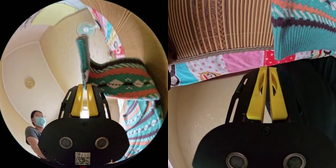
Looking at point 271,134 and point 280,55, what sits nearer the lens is point 271,134.
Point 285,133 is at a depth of 1.9in.
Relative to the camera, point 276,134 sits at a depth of 1.9in.
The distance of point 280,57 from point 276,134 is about 7.4in.
